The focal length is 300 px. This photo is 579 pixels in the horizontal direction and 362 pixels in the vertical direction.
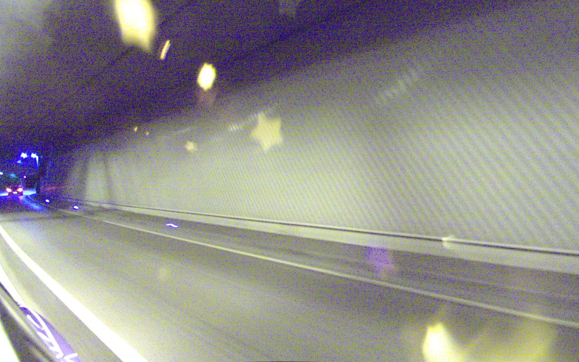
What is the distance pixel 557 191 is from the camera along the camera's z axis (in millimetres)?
4104

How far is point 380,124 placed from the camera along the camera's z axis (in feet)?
18.8

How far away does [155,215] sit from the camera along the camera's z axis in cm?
1089

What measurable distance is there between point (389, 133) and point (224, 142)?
499cm

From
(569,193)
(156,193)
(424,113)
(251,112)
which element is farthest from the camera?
(156,193)

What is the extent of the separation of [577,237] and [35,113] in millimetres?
20463

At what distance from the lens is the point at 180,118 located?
10.5 metres

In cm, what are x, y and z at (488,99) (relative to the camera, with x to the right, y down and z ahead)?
(311, -119, 459)

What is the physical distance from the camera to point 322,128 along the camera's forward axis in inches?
257

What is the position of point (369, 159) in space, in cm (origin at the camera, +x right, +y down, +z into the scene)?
(165, -39, 588)

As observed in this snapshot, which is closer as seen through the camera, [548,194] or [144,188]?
[548,194]

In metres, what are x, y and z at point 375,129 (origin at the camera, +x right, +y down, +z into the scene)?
(1.73, -0.94, 5.74)

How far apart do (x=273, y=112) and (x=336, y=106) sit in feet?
5.91

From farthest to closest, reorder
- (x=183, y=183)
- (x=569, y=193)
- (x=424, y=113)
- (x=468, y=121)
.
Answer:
(x=183, y=183) > (x=424, y=113) > (x=468, y=121) > (x=569, y=193)

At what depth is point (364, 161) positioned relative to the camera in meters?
5.94

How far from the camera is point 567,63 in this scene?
157 inches

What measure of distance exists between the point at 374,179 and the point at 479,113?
201 centimetres

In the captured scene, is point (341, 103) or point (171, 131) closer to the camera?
point (341, 103)

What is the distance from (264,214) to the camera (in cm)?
795

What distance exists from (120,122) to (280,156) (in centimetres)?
1072

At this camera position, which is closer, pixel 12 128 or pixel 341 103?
pixel 341 103

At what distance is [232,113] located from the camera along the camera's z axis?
8.60 m

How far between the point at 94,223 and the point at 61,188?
19.7 meters
